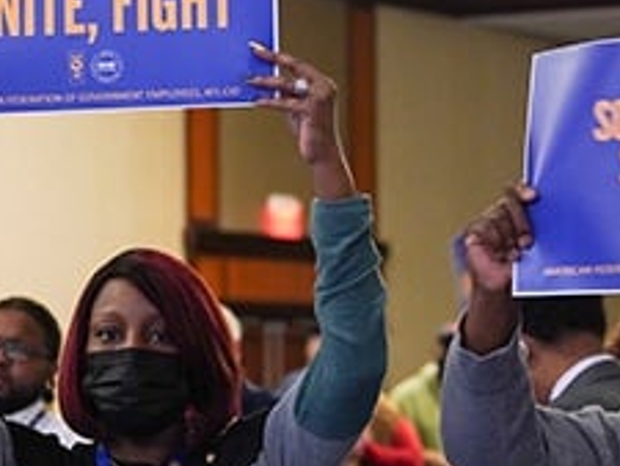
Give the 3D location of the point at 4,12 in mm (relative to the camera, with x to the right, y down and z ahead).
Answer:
(-410, -295, 4001)

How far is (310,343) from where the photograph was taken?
1803 cm

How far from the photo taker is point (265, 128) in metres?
18.5

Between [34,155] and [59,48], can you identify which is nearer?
[59,48]

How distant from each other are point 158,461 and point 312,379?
0.80 feet

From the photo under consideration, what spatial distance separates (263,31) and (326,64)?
1513cm

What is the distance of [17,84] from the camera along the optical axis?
3.94m

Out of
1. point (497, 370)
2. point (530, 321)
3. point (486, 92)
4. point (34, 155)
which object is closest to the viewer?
point (497, 370)

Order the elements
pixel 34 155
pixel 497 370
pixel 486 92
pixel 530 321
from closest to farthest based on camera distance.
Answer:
1. pixel 497 370
2. pixel 530 321
3. pixel 34 155
4. pixel 486 92

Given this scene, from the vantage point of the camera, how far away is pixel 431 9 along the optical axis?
20091 mm

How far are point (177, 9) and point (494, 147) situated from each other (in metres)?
16.9

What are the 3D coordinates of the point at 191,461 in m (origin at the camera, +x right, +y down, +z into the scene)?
(-0.15, 0.30, 3.86)

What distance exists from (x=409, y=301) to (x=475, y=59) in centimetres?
189

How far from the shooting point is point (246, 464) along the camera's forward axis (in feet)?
12.6

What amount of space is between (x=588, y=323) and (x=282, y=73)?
5.16 ft

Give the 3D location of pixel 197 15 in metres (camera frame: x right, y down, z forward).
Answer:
(-0.15, -0.29, 3.90)

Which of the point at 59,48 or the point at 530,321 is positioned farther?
the point at 530,321

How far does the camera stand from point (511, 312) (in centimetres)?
367

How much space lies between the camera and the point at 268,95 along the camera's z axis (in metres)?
3.80

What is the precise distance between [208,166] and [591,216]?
1412cm

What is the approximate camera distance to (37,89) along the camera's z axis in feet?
12.9

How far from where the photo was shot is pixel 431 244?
2010 centimetres
